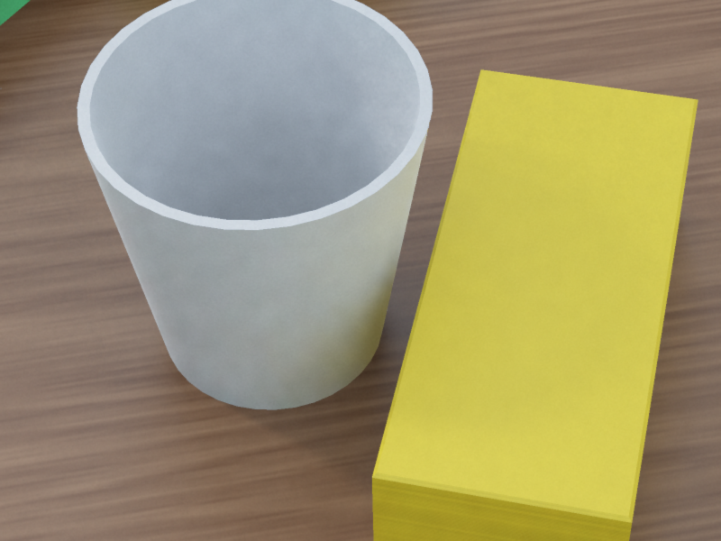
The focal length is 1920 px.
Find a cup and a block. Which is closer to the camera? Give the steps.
Cup: at (260, 152), depth ≈ 53.0 cm
Block: at (538, 319), depth ≈ 47.4 cm
Depths: 47.4 < 53.0
Closer: block
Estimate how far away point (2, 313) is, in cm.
53.9
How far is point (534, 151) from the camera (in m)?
0.513
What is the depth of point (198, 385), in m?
0.517
